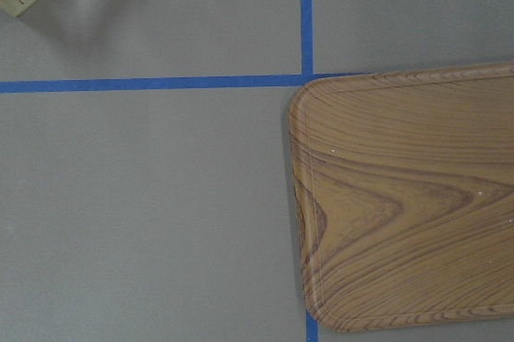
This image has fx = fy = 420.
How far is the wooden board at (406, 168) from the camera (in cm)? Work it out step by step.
True size ≈ 21.1 cm
Endpoints: (399, 73), (419, 324)
Size in pixels = sqrt((419 - 399)^2 + (324 - 73)^2) = 252 px
Depth = focal length * true size / size in pixels = 420 * 21.1 / 252 = 35.2 cm
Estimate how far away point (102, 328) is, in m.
0.367
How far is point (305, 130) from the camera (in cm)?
35.6
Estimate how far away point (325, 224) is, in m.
0.354
